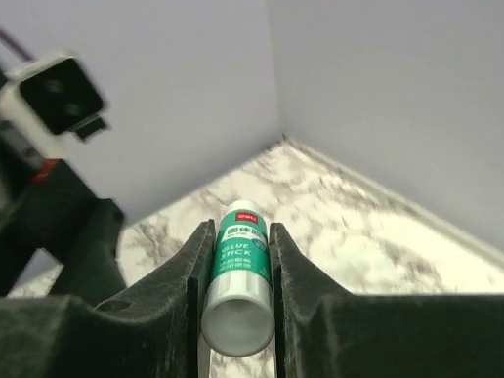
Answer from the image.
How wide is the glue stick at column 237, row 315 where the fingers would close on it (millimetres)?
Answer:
16mm
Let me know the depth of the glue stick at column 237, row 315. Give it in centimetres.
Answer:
9.9cm
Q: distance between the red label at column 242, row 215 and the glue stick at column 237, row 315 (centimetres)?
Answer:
5.1cm
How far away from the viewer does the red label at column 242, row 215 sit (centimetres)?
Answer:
14.5cm
